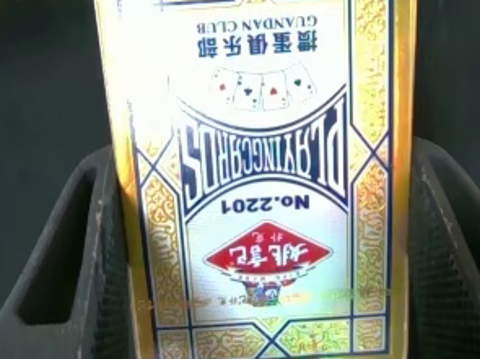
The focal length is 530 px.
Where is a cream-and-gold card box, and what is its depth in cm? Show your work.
Position in the image: (256, 7)
Edge pixels: (116, 157), (410, 136)
Size in pixels = √((410 - 116)² + (157 - 136)²) = 295 px
Actual size ≈ 5.4 cm
Distance = focal length × actual size / size in pixels = 530 × 5.4 / 295 = 9.7 cm
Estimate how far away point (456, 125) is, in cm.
18.0
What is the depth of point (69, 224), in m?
0.091
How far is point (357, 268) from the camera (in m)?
0.104
